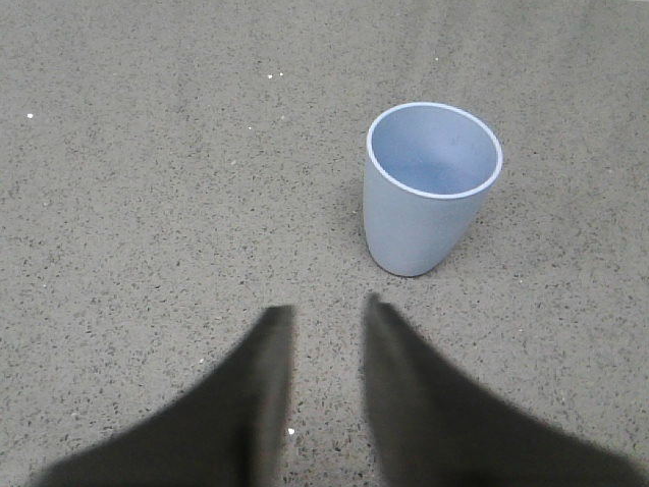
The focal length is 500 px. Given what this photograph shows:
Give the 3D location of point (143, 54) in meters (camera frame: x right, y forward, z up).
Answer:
(-0.181, 0.495, 0.189)

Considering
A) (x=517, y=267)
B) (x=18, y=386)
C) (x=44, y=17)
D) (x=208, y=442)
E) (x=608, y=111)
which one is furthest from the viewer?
(x=44, y=17)

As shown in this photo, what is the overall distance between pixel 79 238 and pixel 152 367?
0.119 m

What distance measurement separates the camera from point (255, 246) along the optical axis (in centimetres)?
36.9

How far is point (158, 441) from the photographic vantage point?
0.067 meters

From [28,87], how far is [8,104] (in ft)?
0.086

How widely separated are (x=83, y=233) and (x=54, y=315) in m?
0.066

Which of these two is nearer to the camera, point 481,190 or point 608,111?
point 481,190

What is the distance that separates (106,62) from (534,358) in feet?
1.498

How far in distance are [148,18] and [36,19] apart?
115 mm

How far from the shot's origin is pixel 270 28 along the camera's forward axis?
53.2 cm

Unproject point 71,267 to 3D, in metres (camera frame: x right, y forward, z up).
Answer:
(-0.176, 0.352, -0.016)

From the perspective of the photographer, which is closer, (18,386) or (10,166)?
(18,386)

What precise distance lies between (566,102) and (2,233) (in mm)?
497

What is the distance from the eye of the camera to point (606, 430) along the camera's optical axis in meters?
0.304

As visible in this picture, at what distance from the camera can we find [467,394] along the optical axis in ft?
0.267

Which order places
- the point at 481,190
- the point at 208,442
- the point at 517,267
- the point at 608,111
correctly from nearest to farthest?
the point at 208,442 → the point at 481,190 → the point at 517,267 → the point at 608,111

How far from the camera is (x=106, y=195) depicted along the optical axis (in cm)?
39.0

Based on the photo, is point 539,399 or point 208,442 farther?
point 539,399

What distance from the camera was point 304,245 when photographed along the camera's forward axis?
0.371 meters

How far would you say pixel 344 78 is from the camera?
48.6cm

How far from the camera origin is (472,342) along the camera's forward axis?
33.2 cm

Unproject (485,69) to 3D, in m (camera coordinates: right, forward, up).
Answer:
(0.164, 0.503, 0.177)
